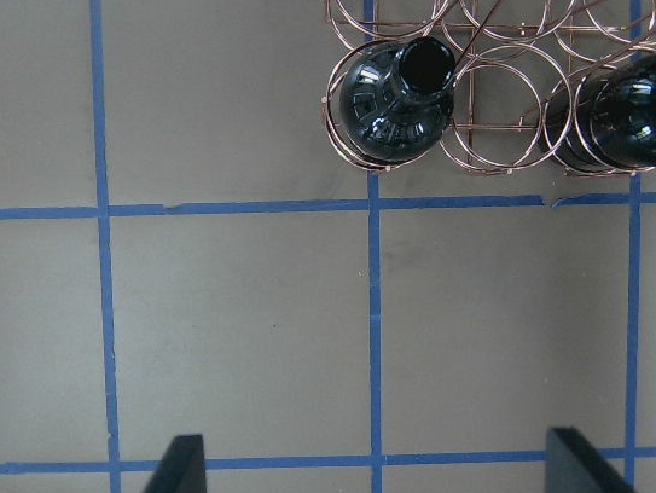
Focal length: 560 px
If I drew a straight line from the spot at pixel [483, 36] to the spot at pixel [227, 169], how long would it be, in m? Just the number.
0.257
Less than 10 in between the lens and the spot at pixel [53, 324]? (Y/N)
N
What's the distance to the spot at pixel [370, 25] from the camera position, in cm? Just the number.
48.8
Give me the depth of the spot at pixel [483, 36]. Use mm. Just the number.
491
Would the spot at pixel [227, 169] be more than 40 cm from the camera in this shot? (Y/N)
Y
